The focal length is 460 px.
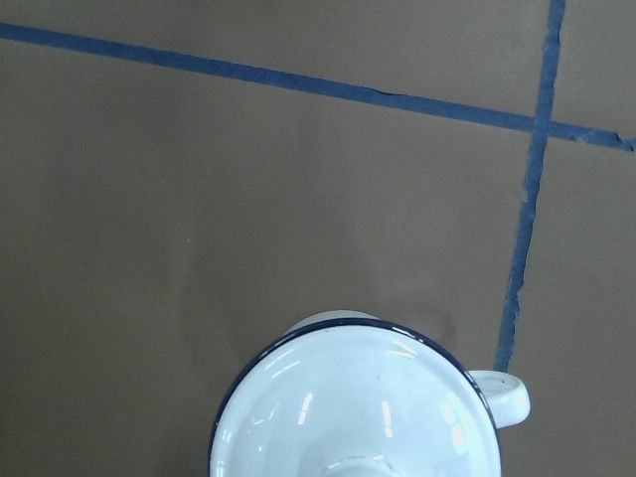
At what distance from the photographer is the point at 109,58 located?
0.284m

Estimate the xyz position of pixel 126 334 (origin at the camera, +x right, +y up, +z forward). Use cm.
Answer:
(-11.4, -5.6, 27.6)

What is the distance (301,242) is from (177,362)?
4.04 inches

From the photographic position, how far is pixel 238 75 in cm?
28.2

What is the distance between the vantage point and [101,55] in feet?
0.931

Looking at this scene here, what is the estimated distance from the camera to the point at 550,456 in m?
0.272

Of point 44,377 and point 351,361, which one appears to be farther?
point 44,377

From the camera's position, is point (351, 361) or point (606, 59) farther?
point (606, 59)

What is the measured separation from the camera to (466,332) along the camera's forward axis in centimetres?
27.5

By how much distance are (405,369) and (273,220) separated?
13.8 cm

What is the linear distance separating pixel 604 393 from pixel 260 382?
22.0 centimetres

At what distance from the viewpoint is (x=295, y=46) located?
28.3 centimetres

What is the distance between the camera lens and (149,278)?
27.7 cm

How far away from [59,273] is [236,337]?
113 millimetres

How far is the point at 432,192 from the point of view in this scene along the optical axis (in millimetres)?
278

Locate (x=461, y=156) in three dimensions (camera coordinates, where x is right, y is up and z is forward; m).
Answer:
(0.087, 0.051, 0.279)

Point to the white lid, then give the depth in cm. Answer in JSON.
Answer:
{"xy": [358, 397], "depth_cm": 16.7}
